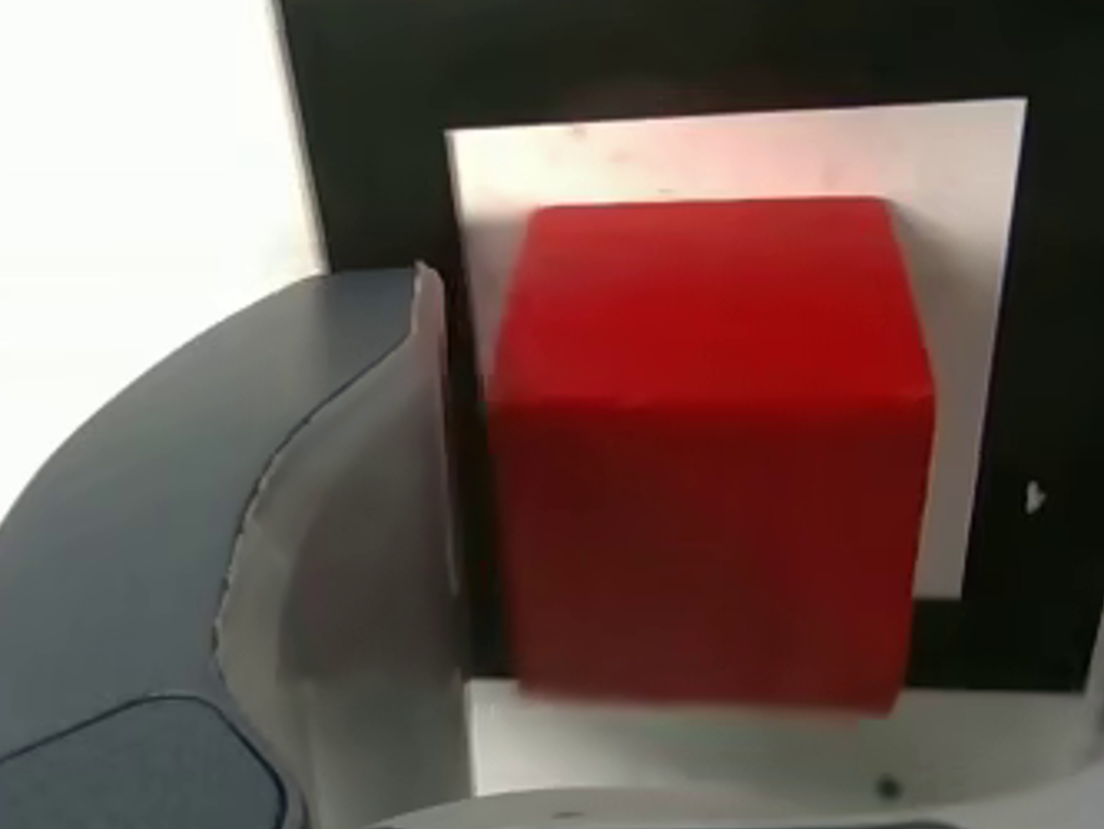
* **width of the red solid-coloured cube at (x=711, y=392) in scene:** 0.038 meters
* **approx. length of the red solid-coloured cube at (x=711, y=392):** 0.054 meters
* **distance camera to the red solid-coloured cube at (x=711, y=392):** 0.115 meters
